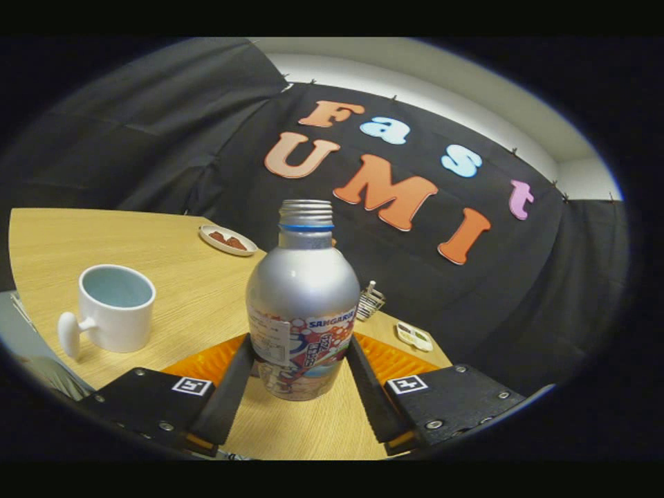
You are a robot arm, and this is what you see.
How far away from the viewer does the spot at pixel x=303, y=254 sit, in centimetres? 11.2 centimetres
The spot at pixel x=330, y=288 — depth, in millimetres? 108 millimetres
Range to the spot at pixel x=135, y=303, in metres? 0.164 metres
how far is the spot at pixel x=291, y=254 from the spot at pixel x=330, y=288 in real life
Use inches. 1.1 inches
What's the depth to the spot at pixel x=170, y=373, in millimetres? 69 millimetres
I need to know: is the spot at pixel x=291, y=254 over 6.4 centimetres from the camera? Yes
